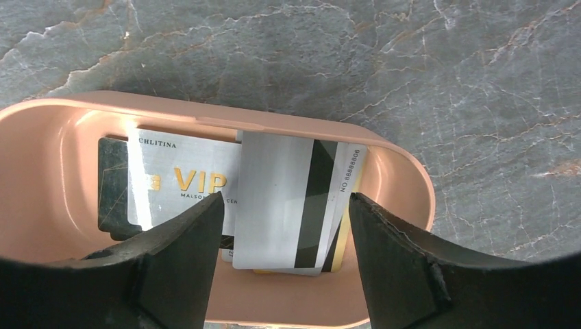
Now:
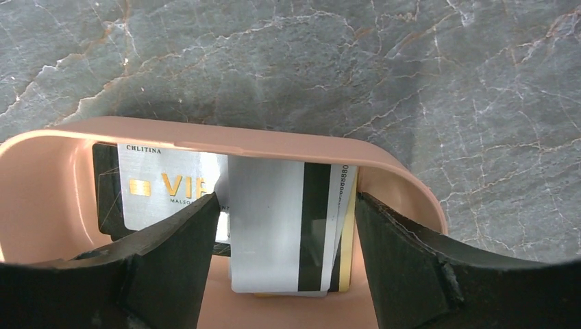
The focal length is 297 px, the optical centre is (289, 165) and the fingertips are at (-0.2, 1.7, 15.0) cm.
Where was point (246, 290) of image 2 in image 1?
[246, 267]
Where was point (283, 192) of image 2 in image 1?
[290, 172]
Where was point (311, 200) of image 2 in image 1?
[316, 180]
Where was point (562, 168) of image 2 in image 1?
[513, 156]
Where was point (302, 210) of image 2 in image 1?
[306, 190]
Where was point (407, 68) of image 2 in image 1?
[398, 62]
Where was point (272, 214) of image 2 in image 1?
[278, 191]
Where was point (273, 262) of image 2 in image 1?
[274, 239]
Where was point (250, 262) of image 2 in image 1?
[252, 240]
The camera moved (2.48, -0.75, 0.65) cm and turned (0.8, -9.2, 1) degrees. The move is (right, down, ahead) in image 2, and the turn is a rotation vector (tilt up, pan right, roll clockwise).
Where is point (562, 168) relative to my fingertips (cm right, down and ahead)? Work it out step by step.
Same point in image 1: (513, 156)
Lens distortion: small
With the camera's turn undone = (513, 156) rotated by (-0.8, 9.2, -1) degrees = (599, 154)
Parallax in x = 599 - 562 = 37 px
Pixels from centre = 599 - 289 = 310 px
Depth = (focal length * move right - pixels from centre * move ahead) / parallax = (297 * 2.48 - 310 * 0.65) / 37 = (736.56 - 201.5) / 37 = 535.06 / 37 = 14.5 cm
Right of the camera: about 13.5 cm
Down from the camera: about 0.2 cm
Offset = (right, down, depth) - fingertips = (13.5, 0.2, 14.5) - (-0.2, 1.7, 15.0) = (13.7, -1.5, -0.5) cm
Would the fingertips close on that exact spot? no
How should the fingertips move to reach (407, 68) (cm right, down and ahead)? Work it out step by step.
Same point in image 1: (398, 62)
Lens distortion: small
With the camera's turn undone = (398, 62) rotated by (-0.8, 9.2, -1) degrees = (453, 57)
Parallax in x = 453 - 407 = 46 px
Pixels from centre = 453 - 289 = 164 px
Depth = (focal length * move right - pixels from centre * move ahead) / parallax = (297 * 2.48 - 164 * 0.65) / 46 = (736.56 - 106.6) / 46 = 629.96 / 46 = 13.7 cm
Right of the camera = (x - centre x) * depth / focal length = (407 - 289) * 13.7 / 297 = 5.4 cm
Down from the camera = (y - centre y) * depth / focal length = (68 - 165) * 13.7 / 297 = -4.5 cm
Offset = (right, down, depth) - fingertips = (5.4, -4.5, 13.7) - (-0.2, 1.7, 15.0) = (5.6, -6.2, -1.3) cm
Would the fingertips close on that exact spot? no
